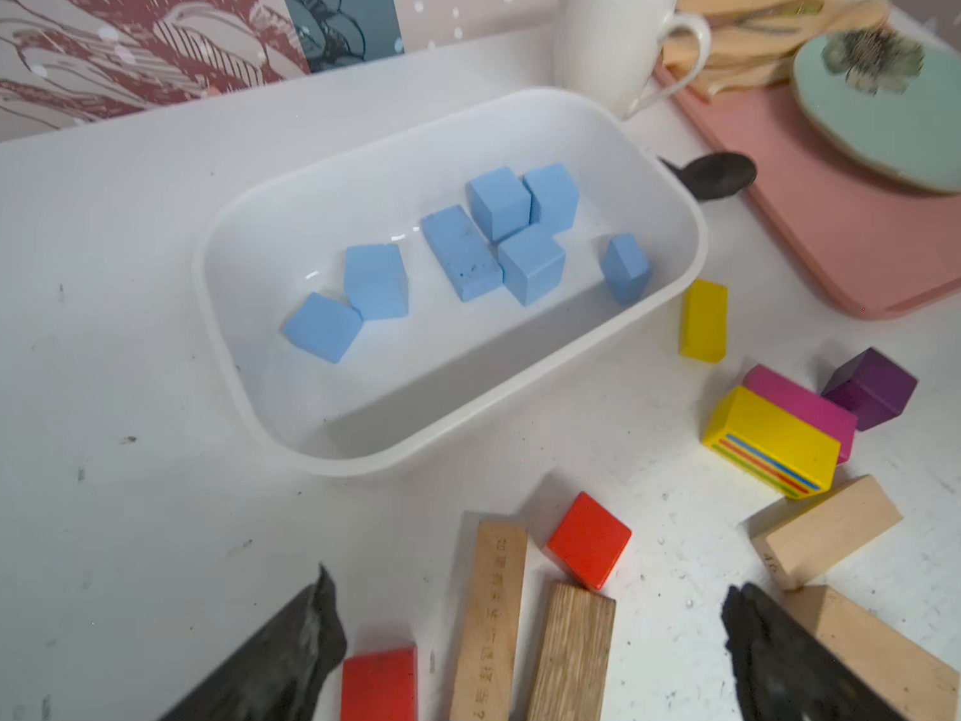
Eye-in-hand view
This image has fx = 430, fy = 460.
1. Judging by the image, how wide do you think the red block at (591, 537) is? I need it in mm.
29 millimetres
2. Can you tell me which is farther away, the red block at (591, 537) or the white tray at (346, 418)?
The white tray
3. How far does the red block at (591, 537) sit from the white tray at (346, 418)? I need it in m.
0.144 metres
